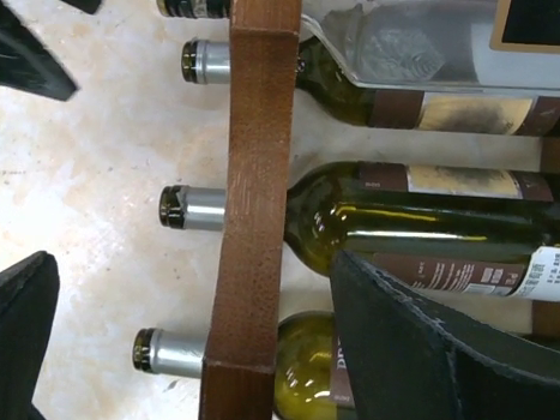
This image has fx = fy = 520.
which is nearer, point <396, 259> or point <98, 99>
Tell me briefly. Point <396, 259> is the nearer one.
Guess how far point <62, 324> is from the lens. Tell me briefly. 0.357 metres.
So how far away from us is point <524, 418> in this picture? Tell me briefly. Somewhere near 0.066 metres.
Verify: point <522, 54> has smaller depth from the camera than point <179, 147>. yes
